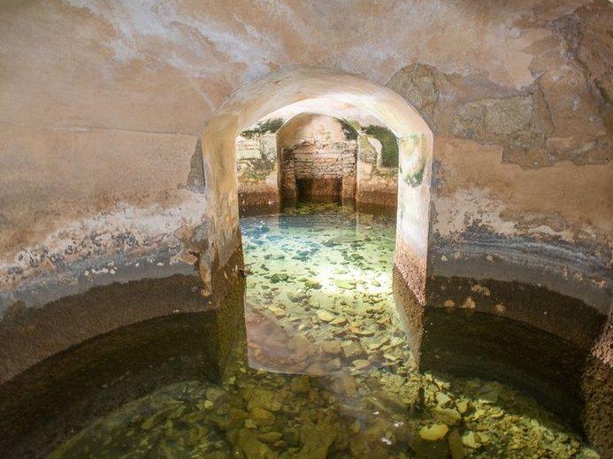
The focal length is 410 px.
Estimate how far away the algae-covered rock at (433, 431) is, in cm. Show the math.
Edges: (418, 434), (449, 428)
Physical size ≈ 18.1 cm
Size in pixels = sqrt((449 - 418)^2 + (434 - 428)^2) = 32 px
Depth = focal length * physical size / size in pixels = 410 * 18.1 / 32 = 231.9 cm
